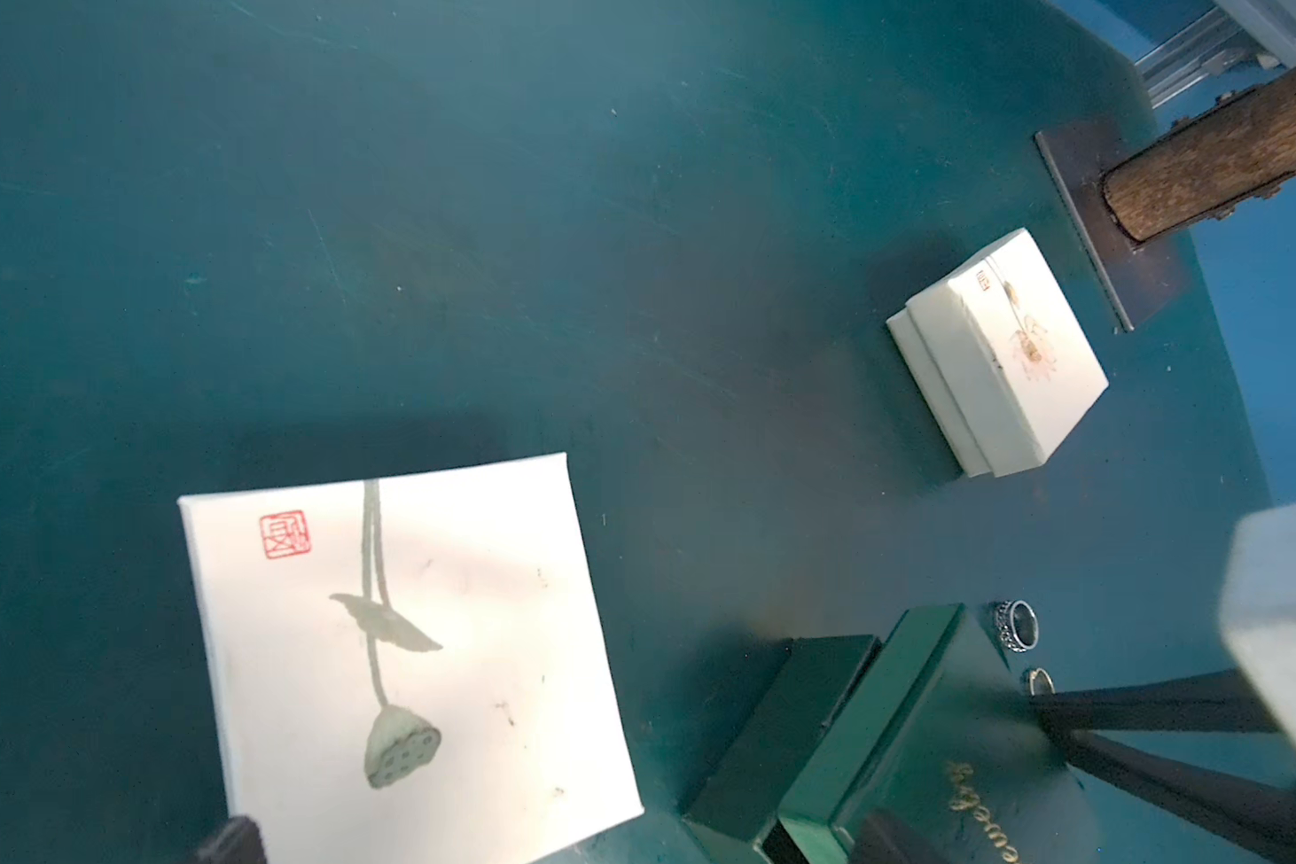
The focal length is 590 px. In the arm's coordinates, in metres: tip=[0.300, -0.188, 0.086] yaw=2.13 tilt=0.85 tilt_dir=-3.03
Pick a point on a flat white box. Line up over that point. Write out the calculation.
Flat white box: at (407, 648)
Spot straight below the gripper: (482, 770)
Offset right in the picture: about -0.017 m
Offset up in the picture: about 0.024 m
Picture right, in the arm's axes = (cos(yaw), sin(yaw)) = (cos(2.13), sin(2.13)) = (-0.531, 0.848)
Picture up, in the arm's axes = (-sin(yaw), cos(yaw)) = (-0.848, -0.531)
Move = offset right * picture right + offset up * picture up = -0.017 * (-0.531, 0.848) + 0.024 * (-0.848, -0.531) = (-0.011, -0.027) m
Target = tip + move = (0.300, -0.188) + (-0.011, -0.027) = (0.289, -0.215) m
Length of the move = sqrt((-0.011)^2 + (-0.027)^2) = 0.029 m
Lined up already (within 0.02 m)? 0.029 >= 0.02, so no
